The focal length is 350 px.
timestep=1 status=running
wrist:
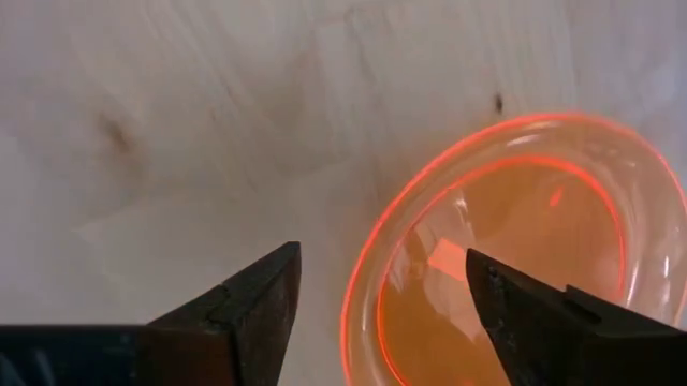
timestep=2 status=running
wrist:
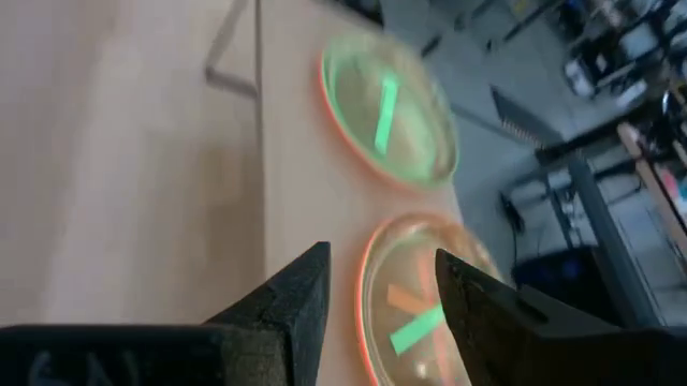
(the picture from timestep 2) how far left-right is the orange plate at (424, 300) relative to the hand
Right: 1.7 inches.
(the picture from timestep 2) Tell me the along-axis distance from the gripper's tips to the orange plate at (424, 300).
~3.9 inches.
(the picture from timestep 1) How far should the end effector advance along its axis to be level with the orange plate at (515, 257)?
~1.3 inches.
